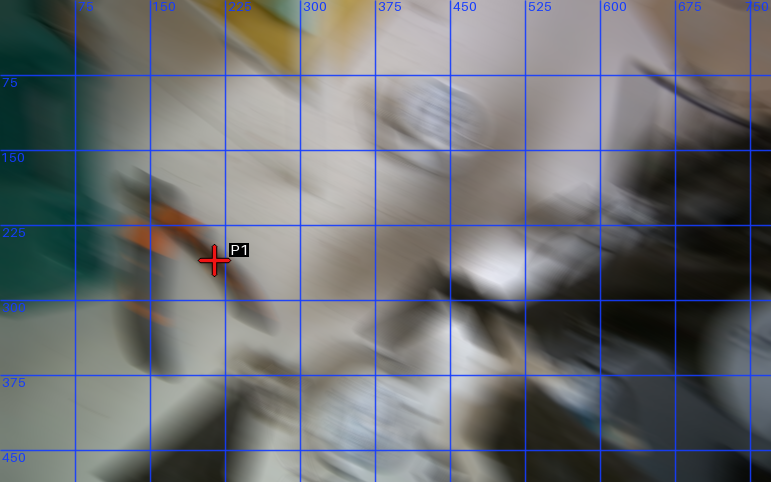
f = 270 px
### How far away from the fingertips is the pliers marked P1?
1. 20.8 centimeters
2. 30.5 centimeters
1. 20.8 centimeters

